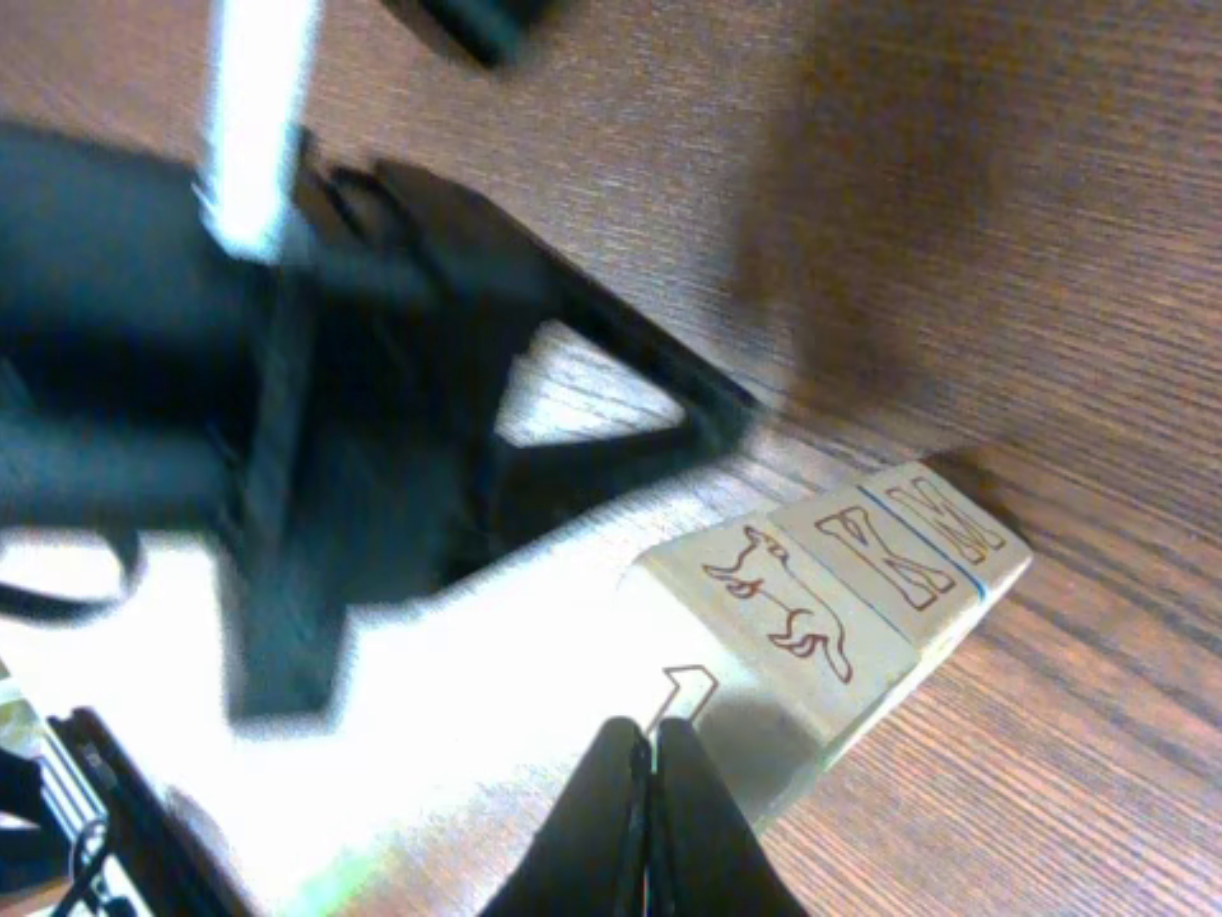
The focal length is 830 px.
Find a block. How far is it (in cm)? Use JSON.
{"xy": [910, 487], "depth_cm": 15.0}
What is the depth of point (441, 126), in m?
0.24
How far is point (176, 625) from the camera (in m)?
0.40
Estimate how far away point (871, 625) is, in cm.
10.6
